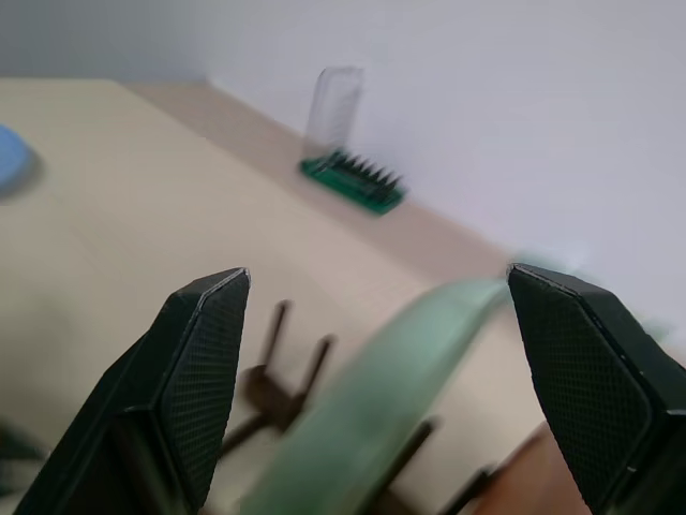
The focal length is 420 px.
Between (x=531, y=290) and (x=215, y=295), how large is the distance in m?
0.065

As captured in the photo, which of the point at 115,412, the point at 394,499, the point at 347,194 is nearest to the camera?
the point at 115,412

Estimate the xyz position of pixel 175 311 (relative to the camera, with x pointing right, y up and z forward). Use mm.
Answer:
(-28, -9, 72)

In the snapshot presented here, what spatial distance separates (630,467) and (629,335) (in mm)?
19

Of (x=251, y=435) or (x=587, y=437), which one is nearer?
(x=587, y=437)

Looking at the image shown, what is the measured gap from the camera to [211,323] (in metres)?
0.077

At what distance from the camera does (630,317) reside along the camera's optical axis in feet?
0.226

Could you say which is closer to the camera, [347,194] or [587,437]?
[587,437]

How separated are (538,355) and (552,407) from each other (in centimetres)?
1.1

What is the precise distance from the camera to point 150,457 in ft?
0.199

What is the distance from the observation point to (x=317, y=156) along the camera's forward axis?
736 millimetres

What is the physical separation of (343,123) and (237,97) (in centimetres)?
24.0

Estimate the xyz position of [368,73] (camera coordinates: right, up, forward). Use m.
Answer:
(0.048, 0.293, 0.673)

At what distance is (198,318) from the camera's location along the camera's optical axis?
0.072 meters

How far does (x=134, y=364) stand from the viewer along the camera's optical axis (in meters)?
0.063

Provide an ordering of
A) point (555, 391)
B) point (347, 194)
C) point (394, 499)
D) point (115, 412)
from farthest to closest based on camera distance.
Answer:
point (347, 194)
point (394, 499)
point (555, 391)
point (115, 412)

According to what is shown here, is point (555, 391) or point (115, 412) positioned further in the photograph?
point (555, 391)

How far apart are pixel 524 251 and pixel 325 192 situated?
317 mm

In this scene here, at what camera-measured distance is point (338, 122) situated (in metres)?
0.725

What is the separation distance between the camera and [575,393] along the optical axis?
0.074 metres

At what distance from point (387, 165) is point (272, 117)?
24.8cm

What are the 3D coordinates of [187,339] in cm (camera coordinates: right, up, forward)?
(-2.4, -1.3, 6.7)

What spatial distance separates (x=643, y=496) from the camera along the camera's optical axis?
2.37 inches
